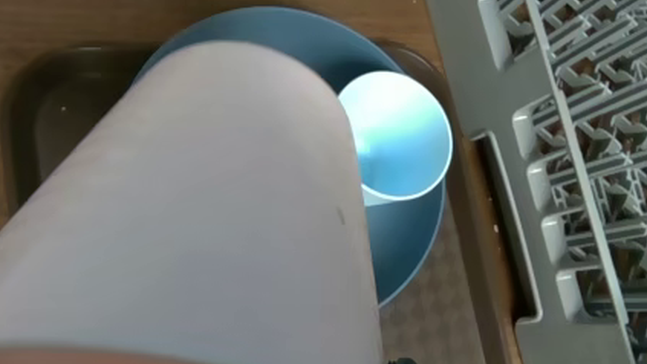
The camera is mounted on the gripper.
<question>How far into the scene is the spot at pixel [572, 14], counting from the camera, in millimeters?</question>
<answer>about 461 mm</answer>
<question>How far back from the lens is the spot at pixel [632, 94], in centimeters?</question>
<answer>about 40.9 cm</answer>
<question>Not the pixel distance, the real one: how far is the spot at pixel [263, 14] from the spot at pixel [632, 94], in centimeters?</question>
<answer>about 31.9 cm</answer>
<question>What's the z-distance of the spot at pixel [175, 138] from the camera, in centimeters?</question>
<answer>about 10.1 cm</answer>
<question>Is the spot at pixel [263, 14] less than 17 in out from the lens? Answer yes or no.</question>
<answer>yes</answer>
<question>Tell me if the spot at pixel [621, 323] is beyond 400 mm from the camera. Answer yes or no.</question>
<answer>no</answer>
